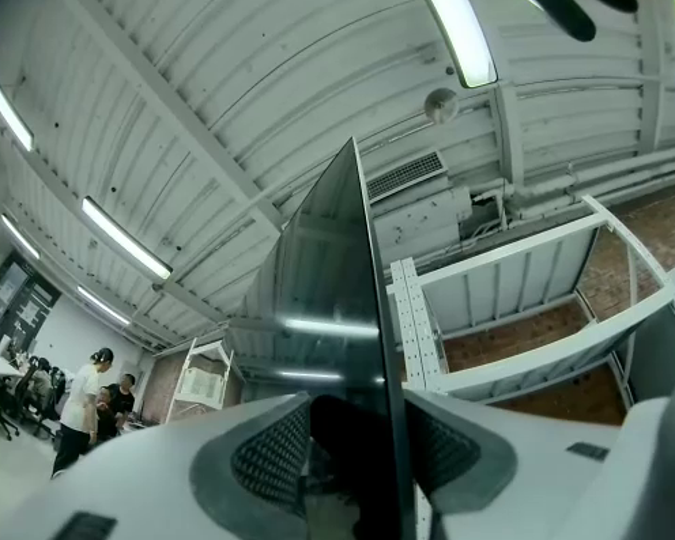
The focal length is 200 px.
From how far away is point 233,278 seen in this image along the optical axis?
241.5cm

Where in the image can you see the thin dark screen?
(354,348)

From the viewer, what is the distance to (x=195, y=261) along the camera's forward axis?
224.0 centimetres

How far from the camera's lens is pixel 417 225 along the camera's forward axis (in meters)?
1.384

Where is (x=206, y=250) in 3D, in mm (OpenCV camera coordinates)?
(-1462, -235, 2114)

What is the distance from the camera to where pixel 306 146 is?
1.383m

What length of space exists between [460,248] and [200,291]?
315.9 cm

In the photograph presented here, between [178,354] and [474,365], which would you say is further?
[178,354]

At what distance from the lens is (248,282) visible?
2.456 m

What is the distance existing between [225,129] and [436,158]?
1.462m

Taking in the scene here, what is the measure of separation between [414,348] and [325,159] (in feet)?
4.563

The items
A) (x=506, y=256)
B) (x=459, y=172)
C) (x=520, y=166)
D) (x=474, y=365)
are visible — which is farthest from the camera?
(x=459, y=172)

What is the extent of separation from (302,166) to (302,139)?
281mm

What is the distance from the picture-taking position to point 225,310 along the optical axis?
296.0 cm

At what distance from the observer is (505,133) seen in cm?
100.0

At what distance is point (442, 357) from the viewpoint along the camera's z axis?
102.6 centimetres

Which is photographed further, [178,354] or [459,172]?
[178,354]

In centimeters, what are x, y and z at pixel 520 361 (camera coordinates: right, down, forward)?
(51.5, 24.7, 42.0)
